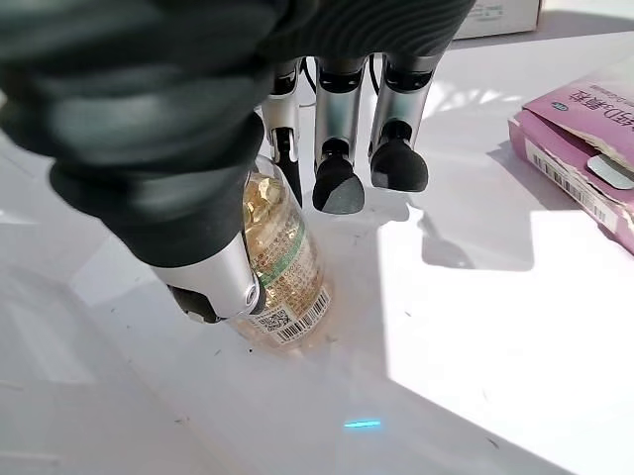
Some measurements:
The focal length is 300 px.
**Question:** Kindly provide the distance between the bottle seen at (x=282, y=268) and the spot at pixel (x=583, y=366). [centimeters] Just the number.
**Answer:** 10.6

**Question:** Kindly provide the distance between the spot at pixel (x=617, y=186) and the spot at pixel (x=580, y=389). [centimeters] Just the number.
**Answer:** 7.0

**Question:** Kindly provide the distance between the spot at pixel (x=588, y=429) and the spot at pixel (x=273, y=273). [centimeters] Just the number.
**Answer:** 11.0

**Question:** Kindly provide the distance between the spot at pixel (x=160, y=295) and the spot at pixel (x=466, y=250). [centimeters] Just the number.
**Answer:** 17.9

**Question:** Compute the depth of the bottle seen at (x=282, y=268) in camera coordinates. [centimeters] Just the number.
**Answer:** 10.5

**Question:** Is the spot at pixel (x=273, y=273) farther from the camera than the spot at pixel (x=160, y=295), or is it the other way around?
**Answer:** spot at pixel (x=160, y=295)

